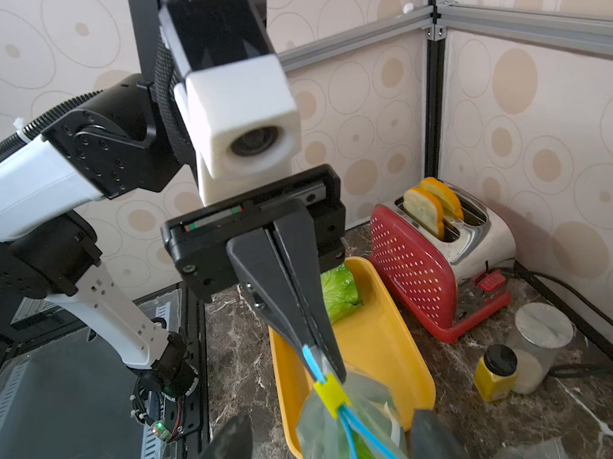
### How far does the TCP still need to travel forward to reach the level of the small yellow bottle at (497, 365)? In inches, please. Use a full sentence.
The along-axis distance from the fingertips to the small yellow bottle at (497, 365) works out to 10.7 inches.

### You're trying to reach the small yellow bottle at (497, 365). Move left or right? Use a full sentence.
In this image, the small yellow bottle at (497, 365) sits on the gripper's right.

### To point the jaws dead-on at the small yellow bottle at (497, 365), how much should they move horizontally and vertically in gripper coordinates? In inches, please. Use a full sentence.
Move the gripper 9.6 inches to the right and 9.6 inches down.

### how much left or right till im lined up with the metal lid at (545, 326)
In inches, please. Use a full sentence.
The arm's lateral step to align the jaws with the metal lid at (545, 326) is 11.7 inches to the right.

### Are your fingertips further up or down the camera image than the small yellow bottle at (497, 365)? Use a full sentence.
The fingertips are further down in the camera image.

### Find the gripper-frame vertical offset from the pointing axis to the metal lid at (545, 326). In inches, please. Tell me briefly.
It's 7.1 inches down in the gripper's frame.

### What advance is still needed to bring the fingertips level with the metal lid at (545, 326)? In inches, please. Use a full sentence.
The metal lid at (545, 326) lies ahead of the gripper tips, along the gripper axis, by 10.8 inches.

